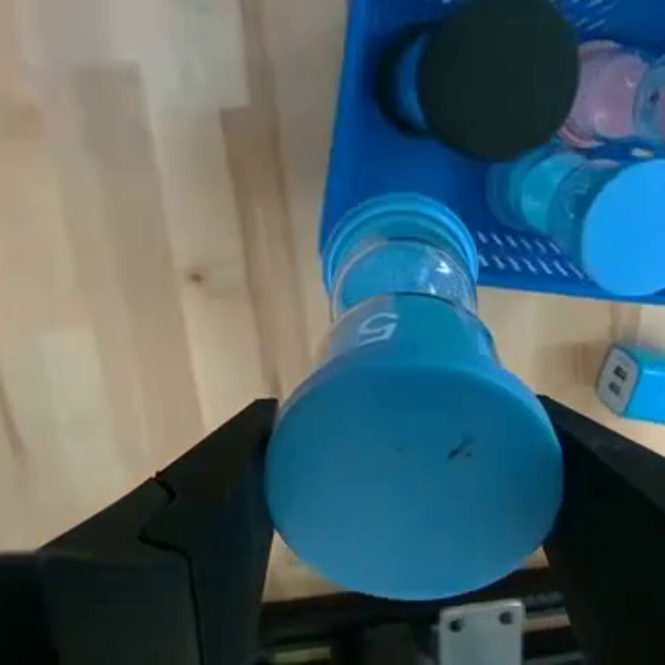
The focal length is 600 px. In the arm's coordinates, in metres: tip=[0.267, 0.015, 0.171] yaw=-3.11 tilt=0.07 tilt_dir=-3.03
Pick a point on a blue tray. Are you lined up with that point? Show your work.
Blue tray: pixel (359, 111)
Where the gripper would land: (413, 429)
Gap right in the picture ≈ 0.000 m
Gap up in the picture ≈ 0.053 m
Picture right, in the arm's axes = (cos(yaw), sin(yaw)) = (cos(-3.11), sin(-3.11)) = (-1.000, -0.032)
Picture up, in the arm's axes = (-sin(yaw), cos(yaw)) = (0.032, -1.000)
Move = gap right × picture right + gap up × picture up = 0.000 × (-1.000, -0.032) + 0.053 × (0.032, -1.000) = (0.002, -0.053) m
Goal = tip + move = (0.267, 0.015) + (0.002, -0.053) = (0.269, -0.038) m
Length of the move = √(0.002² + (-0.053)²) = 0.053 m
Lined up (within 0.02 m)? 0.053 ≥ 0.02, so no
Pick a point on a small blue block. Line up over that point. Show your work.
Small blue block: pixel (645, 385)
Where the gripper would land: (413, 429)
Gap right in the picture ≈ 0.143 m
Gap up in the picture ≈ -0.074 m (measured parallel to the ground, though from here the point appears above the landing spot)
Picture right, in the arm's axes = (cos(yaw), sin(yaw)) = (cos(-3.11), sin(-3.11)) = (-1.000, -0.032)
Picture up, in the arm's axes = (-sin(yaw), cos(yaw)) = (0.032, -1.000)
Move = gap right × picture right + gap up × picture up = 0.143 × (-1.000, -0.032) + (-0.074) × (0.032, -1.000) = (-0.145, 0.069) m
Goal = tip + move = (0.267, 0.015) + (-0.145, 0.069) = (0.122, 0.084) m
Length of the move = √((-0.145)² + 0.069²) = 0.161 m
Lined up to begin with (within 0.02 m)? 0.161 ≥ 0.02, so no
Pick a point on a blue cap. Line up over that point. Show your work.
Blue cap: pixel (647, 226)
Where the gripper would land: (413, 429)
Gap right in the picture ≈ 0.087 m
Gap up in the picture ≈ 0.019 m
Picture right, in the arm's axes = (cos(yaw), sin(yaw)) = (cos(-3.11), sin(-3.11)) = (-1.000, -0.032)
Picture up, in the arm's axes = (-sin(yaw), cos(yaw)) = (0.032, -1.000)
Move = gap right × picture right + gap up × picture up = 0.087 × (-1.000, -0.032) + 0.019 × (0.032, -1.000) = (-0.086, -0.022) m
Goal = tip + move = (0.267, 0.015) + (-0.086, -0.022) = (0.181, -0.007) m
Length of the move = √((-0.086)² + (-0.022)²) = 0.089 m
Lined up to begin with (within 0.02 m)? 0.089 ≥ 0.02, so no
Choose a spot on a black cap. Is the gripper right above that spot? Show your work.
Black cap: pixel (503, 74)
Where the gripper would land: (413, 429)
Gap right in the picture ≈ 0.036 m
Gap up in the picture ≈ 0.063 m
Picture right, in the arm's axes = (cos(yaw), sin(yaw)) = (cos(-3.11), sin(-3.11)) = (-1.000, -0.032)
Picture up, in the arm's axes = (-sin(yaw), cos(yaw)) = (0.032, -1.000)
Move = gap right × picture right + gap up × picture up = 0.036 × (-1.000, -0.032) + 0.063 × (0.032, -1.000) = (-0.034, -0.064) m
Goal = tip + move = (0.267, 0.015) + (-0.034, -0.064) = (0.233, -0.049) m
Length of the move = √((-0.034)² + (-0.064)²) = 0.072 m
Lined up (within 0.02 m)? 0.072 ≥ 0.02, so no
